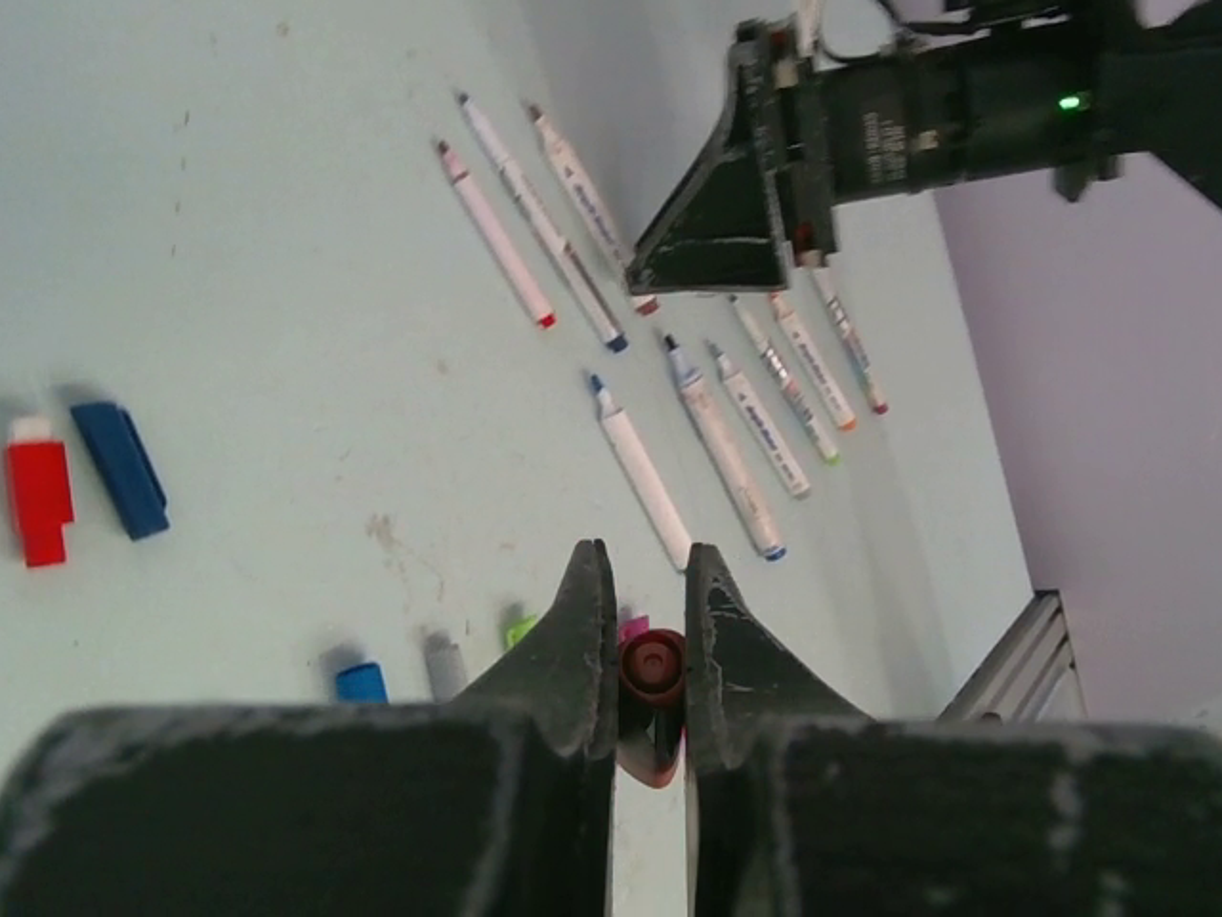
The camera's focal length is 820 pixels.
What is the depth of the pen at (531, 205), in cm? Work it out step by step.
Physical span ≈ 13.3 cm
Edge pixels: (459, 92), (622, 348)
Span in pixels = √((622 − 459)² + (348 − 92)²) = 303 px
Depth = focal length × physical span ÷ span in pixels = 820 × 13.3 ÷ 303 = 36.0 cm
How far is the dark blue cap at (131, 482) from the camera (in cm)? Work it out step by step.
Physical span ≈ 4.0 cm
Edge pixels: (94, 403), (154, 531)
Span in pixels = √((154 − 94)² + (531 − 403)²) = 141 px
Depth = focal length × physical span ÷ span in pixels = 820 × 4.0 ÷ 141 = 23.3 cm
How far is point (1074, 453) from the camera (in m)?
0.766
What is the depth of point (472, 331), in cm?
34.3
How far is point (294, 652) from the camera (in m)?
0.272
